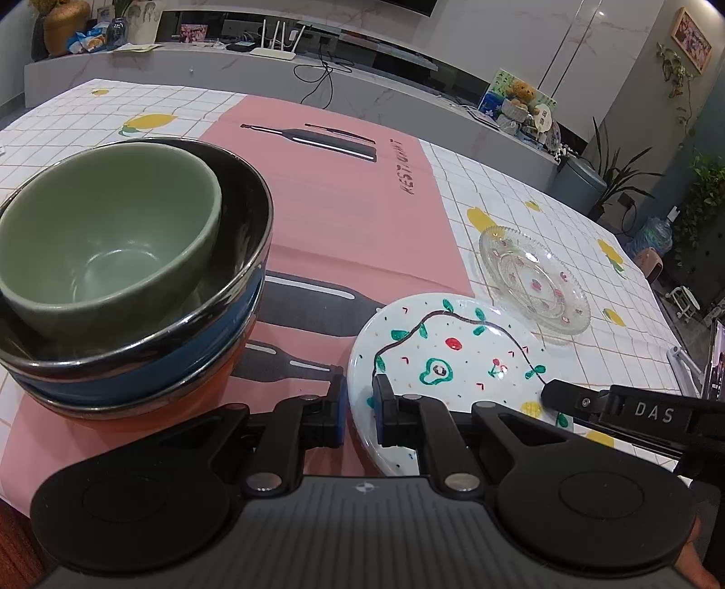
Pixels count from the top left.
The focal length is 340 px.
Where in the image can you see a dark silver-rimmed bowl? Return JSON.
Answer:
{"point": [247, 213]}
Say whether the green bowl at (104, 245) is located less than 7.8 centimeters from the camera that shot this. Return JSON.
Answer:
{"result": false}
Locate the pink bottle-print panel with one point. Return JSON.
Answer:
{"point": [354, 218]}
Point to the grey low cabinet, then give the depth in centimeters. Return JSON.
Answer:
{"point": [408, 86], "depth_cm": 135.4}
